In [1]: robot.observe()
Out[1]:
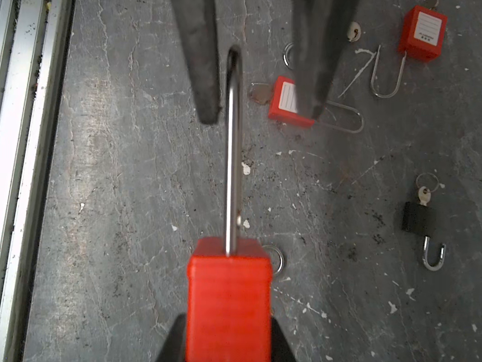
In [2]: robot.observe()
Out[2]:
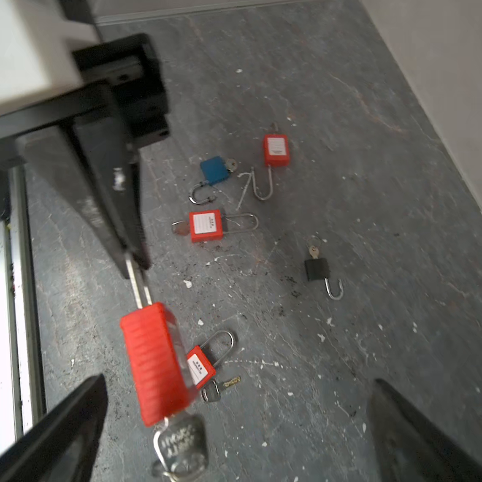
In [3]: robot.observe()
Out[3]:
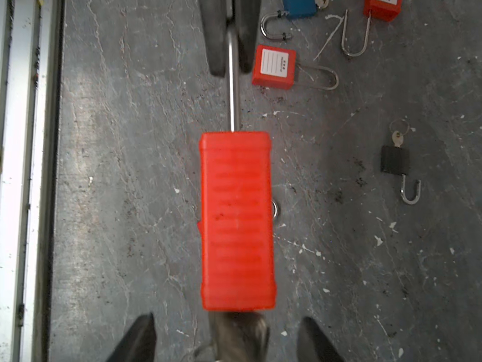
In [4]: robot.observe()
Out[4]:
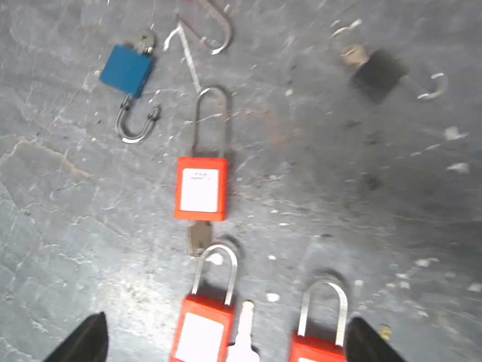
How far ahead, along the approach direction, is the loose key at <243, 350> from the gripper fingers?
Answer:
0.085 m
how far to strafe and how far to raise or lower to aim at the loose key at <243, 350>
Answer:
right 0.015 m; down 0.141 m
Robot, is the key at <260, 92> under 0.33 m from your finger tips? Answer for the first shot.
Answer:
yes
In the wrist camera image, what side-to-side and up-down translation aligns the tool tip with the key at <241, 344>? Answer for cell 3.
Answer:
right 0.006 m; down 0.003 m
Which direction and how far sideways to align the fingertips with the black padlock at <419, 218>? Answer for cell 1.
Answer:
right 0.201 m
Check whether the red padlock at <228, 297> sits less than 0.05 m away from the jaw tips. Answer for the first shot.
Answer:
yes
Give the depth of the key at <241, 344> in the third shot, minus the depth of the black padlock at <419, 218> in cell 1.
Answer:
-0.221 m
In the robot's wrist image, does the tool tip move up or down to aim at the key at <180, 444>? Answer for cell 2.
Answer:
down
